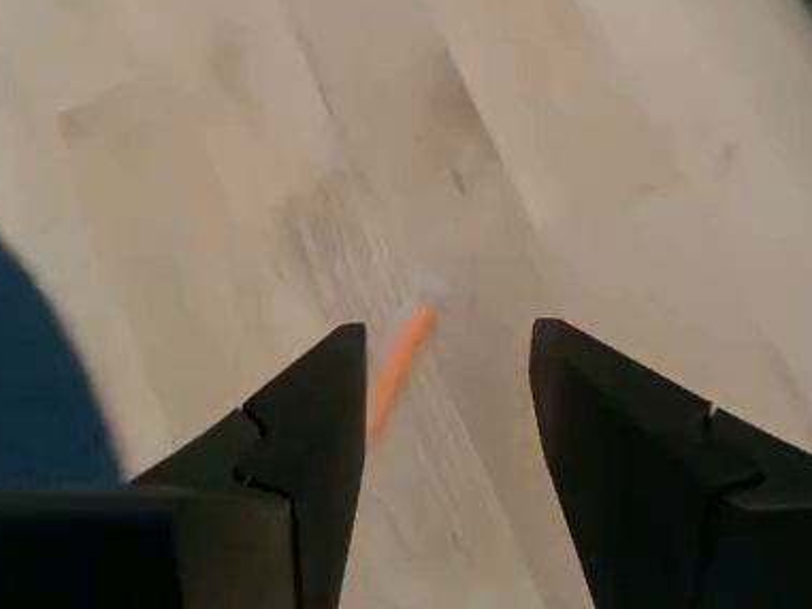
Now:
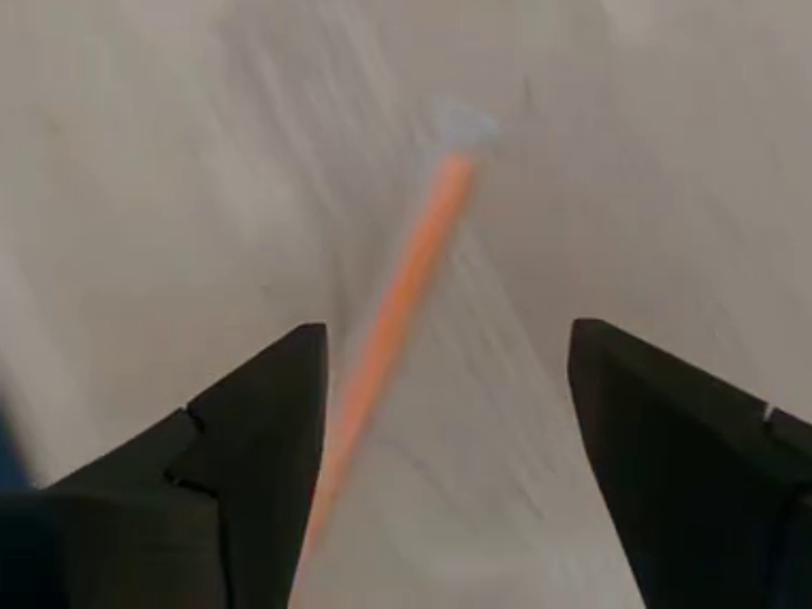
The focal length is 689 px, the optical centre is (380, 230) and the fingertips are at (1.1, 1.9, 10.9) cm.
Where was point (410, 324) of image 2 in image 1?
[387, 417]
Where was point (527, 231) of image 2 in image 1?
[468, 359]
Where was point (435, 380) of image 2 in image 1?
[403, 457]
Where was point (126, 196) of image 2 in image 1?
[216, 324]
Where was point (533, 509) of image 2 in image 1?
[466, 556]
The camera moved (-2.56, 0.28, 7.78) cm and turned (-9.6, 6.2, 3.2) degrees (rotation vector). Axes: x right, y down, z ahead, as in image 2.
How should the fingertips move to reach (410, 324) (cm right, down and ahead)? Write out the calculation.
Match in image 1: (387, 417)
Lens distortion: small
With the camera's turn undone = (387, 417) rotated by (9.6, -6.2, -3.2) degrees = (320, 299)
Shift in x = 320 − 410 = -90 px
Pixels from centre = 320 − 380 = -60 px
Depth = (focal length × move right − pixels from centre × move ahead) ÷ shift = (689 × (-2.56) − (-60) × 7.78) ÷ (-90) = (-1763.84 − (-466.8)) ÷ (-90) = -1297.04 ÷ (-90) = 14.4 cm
Right of the camera = (x − centre x) × depth ÷ focal length = (410 − 380) × 14.4 ÷ 689 = 0.6 cm
Down from the camera = (y − centre y) × depth ÷ focal length = (324 − 230) × 14.4 ÷ 689 = 2.0 cm
Offset = (right, down, depth) − fingertips = (0.6, 2.0, 14.4) − (1.1, 1.9, 10.9) = (-0.5, 0.1, 3.5) cm
Would closing now pinch that exact spot? no
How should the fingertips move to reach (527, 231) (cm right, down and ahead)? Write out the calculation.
Match in image 1: (468, 359)
Lens distortion: small
With the camera's turn undone = (468, 359) rotated by (9.6, -6.2, -3.2) degrees = (396, 239)
Shift in x = 396 − 527 = -131 px
Pixels from centre = 396 − 380 = 16 px
Depth = (focal length × move right − pixels from centre × move ahead) ÷ shift = (689 × (-2.56) − 16 × 7.78) ÷ (-131) = (-1763.84 − 124.48) ÷ (-131) = -1888.32 ÷ (-131) = 14.4 cm
Right of the camera = (x − centre x) × depth ÷ focal length = (527 − 380) × 14.4 ÷ 689 = 3.1 cm
Down from the camera = (y − centre y) × depth ÷ focal length = (231 − 230) × 14.4 ÷ 689 = 0.0 cm
Offset = (right, down, depth) − fingertips = (3.1, 0.0, 14.4) − (1.1, 1.9, 10.9) = (2.0, -1.9, 3.5) cm
Would closing now pinch that exact spot? no
